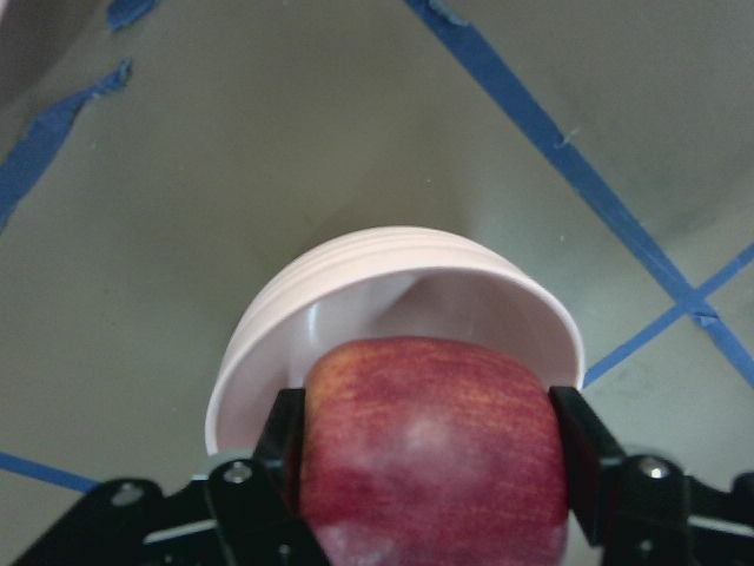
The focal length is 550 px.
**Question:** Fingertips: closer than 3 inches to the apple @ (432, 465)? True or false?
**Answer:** True.

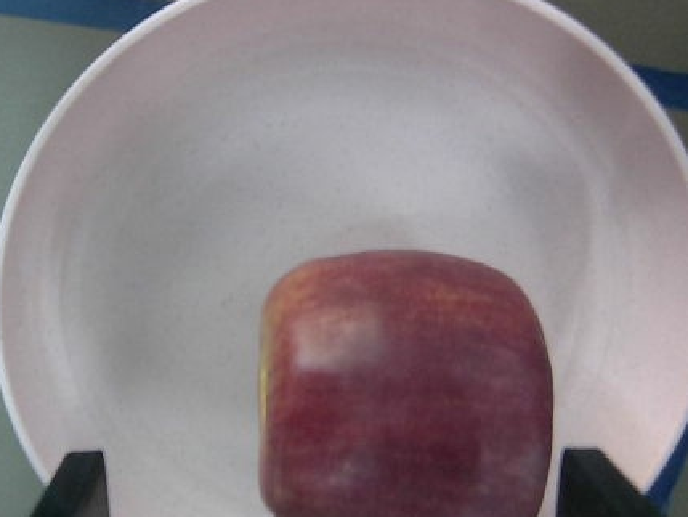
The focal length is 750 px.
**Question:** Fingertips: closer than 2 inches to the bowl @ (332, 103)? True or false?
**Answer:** False.

